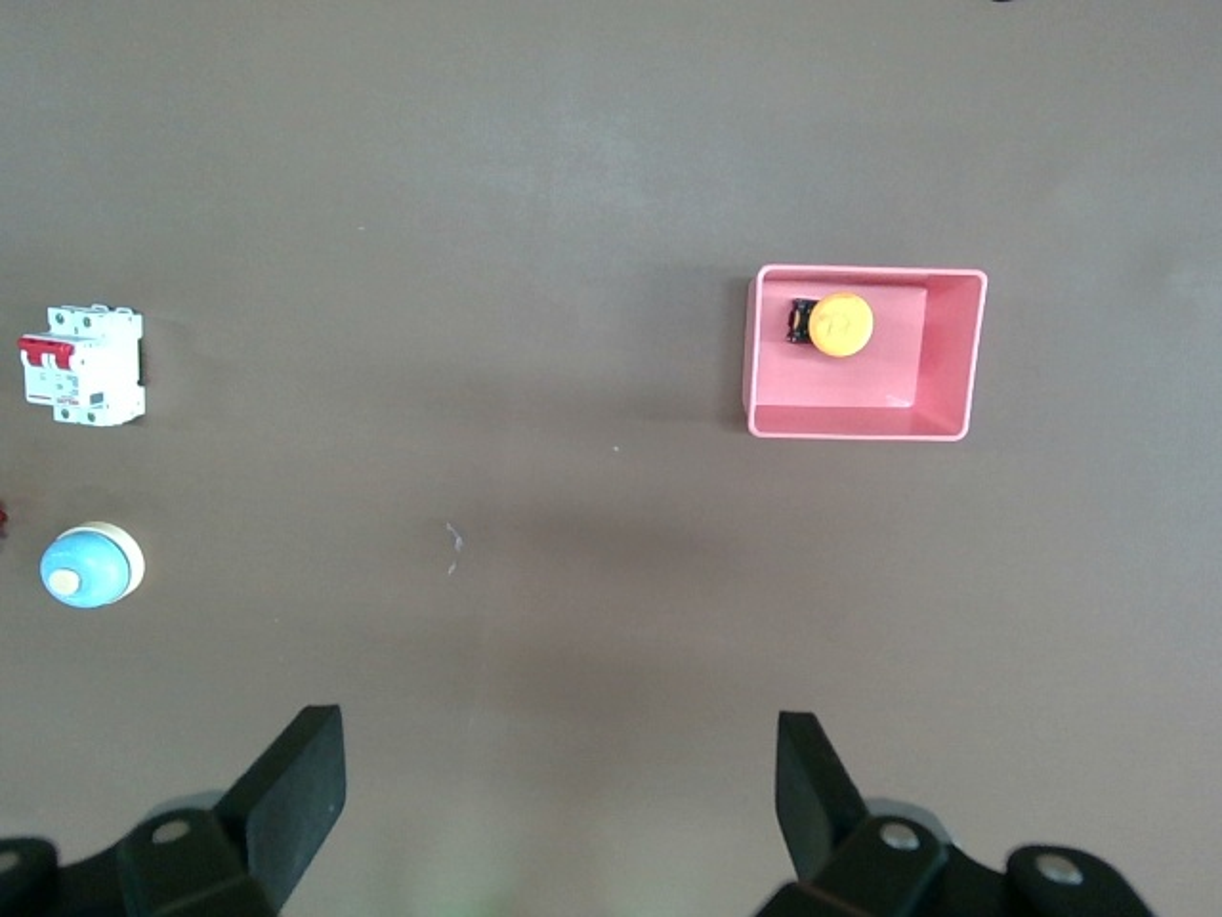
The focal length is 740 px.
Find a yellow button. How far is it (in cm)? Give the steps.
Location: (842, 319)
Edge pixels: (842, 293), (842, 356)
Span in the image = 356 − 293 = 63 px
Actual span ≈ 3.8 cm
Depth = focal length × actual span ÷ span in the image = 740 × 3.8 ÷ 63 = 44.6 cm
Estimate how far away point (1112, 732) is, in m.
0.618
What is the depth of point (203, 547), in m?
0.572
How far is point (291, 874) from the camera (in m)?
0.126
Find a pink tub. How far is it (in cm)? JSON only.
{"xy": [905, 390], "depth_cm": 54.4}
